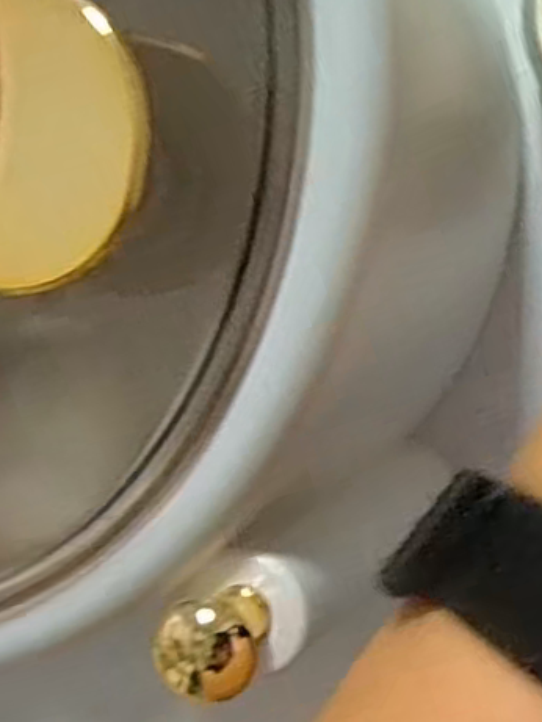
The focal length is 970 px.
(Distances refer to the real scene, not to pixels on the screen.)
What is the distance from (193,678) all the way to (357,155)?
8.9 centimetres

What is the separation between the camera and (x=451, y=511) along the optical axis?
129mm

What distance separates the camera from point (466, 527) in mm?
128

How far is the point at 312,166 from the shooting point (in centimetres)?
15.4

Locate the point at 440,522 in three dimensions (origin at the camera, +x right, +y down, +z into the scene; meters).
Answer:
(0.023, 0.022, 0.129)

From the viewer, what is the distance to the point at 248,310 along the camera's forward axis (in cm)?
15.8

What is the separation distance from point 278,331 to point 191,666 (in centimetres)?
5.7

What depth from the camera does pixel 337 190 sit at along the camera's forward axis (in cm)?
15.5

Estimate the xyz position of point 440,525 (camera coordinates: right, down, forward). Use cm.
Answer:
(2.3, 2.2, 12.9)

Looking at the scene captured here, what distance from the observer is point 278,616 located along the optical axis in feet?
0.562

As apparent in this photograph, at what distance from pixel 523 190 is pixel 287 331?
0.466 ft

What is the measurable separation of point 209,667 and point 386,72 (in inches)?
3.90

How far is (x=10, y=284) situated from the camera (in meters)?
0.150

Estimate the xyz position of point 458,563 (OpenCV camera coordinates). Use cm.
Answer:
(2.5, 2.7, 12.7)

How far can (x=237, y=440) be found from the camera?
164mm

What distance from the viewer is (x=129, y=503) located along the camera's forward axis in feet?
0.546

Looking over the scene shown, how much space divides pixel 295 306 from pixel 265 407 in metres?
0.018
